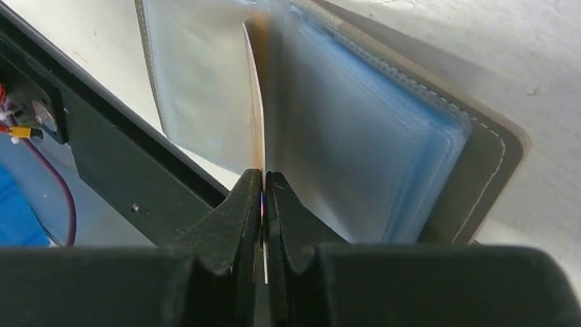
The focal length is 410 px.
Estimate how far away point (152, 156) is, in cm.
27.3
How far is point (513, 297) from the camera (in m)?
0.031
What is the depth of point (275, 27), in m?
0.141
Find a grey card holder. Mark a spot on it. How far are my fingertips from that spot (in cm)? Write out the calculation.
Where the fingertips would meet: pixel (263, 178), depth ≈ 14.9 cm
Grey card holder: pixel (275, 79), depth ≈ 15.4 cm
Ahead = object depth - fingertip depth = 15.4 - 14.9 = 0.5 cm
Right of the fingertips ≈ 0.4 cm
Down from the fingertips ≈ -3.7 cm
Straight-line distance = √(ahead² + right² + down²) = √(0.5² + 0.4² + (-3.7)²) = 3.8 cm
